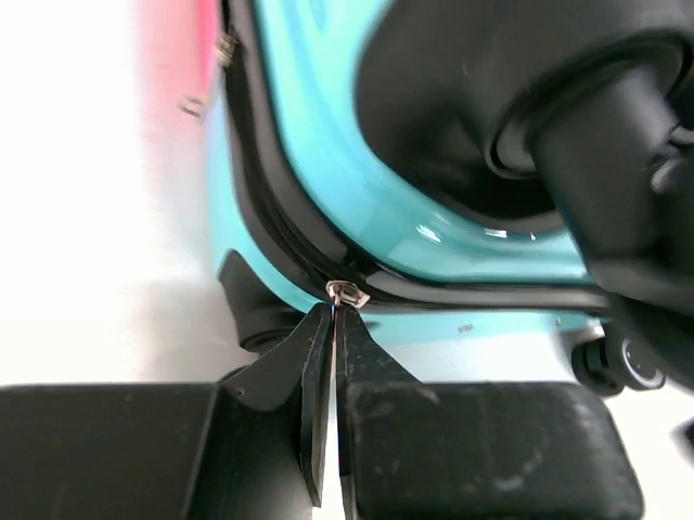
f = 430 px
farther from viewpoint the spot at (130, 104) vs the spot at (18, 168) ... spot at (130, 104)
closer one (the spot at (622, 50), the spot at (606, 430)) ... spot at (606, 430)
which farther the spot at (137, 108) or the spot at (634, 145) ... spot at (137, 108)
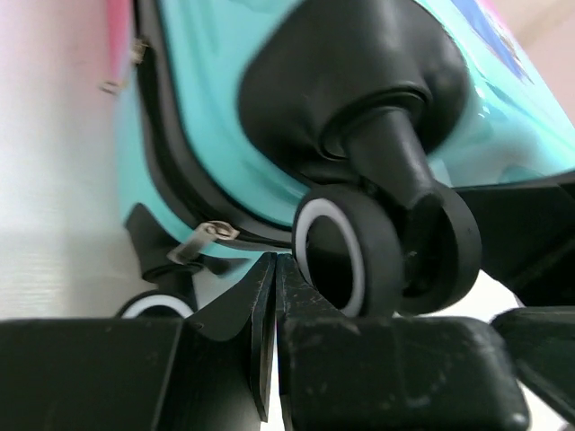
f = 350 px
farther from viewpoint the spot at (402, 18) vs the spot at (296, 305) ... spot at (402, 18)
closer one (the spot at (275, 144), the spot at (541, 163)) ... spot at (275, 144)
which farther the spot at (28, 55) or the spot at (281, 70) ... spot at (28, 55)
